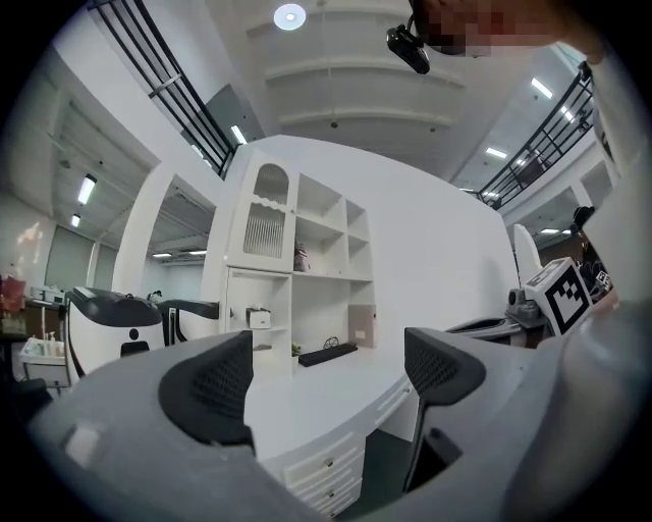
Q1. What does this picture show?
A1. A wide fisheye view from a gripper shows a white desk with drawers and built-in shelves inside a large room with a high ceiling.

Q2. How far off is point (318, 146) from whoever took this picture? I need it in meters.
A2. 1.95

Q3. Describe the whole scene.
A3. Two dark, textured gripper fingers frame a white desk with drawers, open shelves and a cabinet door above it. A black keyboard-like object and a few small items sit on the desk and shelves. Around it is a bright indoor space with a high ceiling, ceiling lights and upper-level black railings, and a black-and-white marker cube is visible on the right.

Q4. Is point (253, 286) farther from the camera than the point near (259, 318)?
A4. Yes.

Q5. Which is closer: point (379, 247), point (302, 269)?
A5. point (302, 269)

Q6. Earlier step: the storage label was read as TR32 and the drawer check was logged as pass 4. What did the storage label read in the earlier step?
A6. TR32

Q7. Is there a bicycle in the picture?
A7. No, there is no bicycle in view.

